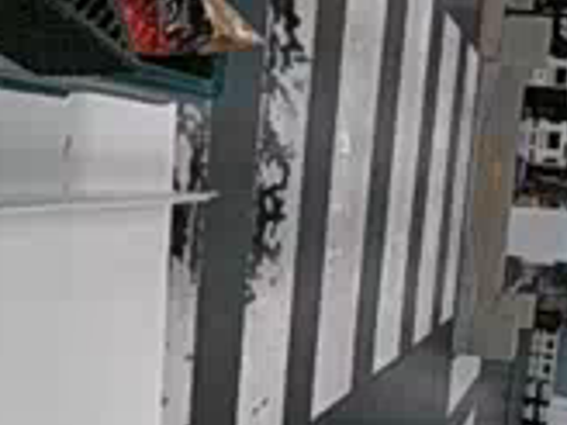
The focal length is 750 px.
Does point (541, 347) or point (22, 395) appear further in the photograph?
point (541, 347)

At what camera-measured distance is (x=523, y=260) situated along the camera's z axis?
8.851 metres

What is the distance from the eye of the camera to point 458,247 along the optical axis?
6319 mm

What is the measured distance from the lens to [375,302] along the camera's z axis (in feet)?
13.301

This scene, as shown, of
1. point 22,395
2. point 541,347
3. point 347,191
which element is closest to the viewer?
point 22,395

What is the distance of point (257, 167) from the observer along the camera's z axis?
259.2 cm

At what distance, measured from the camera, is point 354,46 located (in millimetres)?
3340

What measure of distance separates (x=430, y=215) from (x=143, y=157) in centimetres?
462.1

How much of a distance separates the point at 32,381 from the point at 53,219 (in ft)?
0.372

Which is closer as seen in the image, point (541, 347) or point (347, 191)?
point (347, 191)

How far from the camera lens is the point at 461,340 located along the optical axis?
21.613 feet

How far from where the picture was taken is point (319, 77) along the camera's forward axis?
3011 mm

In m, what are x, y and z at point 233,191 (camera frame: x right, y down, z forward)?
(-0.145, -0.062, 2.434)

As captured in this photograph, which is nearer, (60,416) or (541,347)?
(60,416)

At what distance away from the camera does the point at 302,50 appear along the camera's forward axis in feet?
9.323

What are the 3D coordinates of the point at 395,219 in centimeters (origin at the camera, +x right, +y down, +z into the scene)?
(65.7, 4.1, 428.4)

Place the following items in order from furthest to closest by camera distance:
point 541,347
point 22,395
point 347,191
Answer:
point 541,347, point 347,191, point 22,395

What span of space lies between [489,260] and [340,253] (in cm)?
407.9

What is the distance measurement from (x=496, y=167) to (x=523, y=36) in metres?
1.322

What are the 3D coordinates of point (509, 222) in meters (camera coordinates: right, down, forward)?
(2.624, 0.114, 8.402)

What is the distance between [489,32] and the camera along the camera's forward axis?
20.483 ft

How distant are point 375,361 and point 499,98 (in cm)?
372.4

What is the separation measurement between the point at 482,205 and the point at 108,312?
659.5 cm
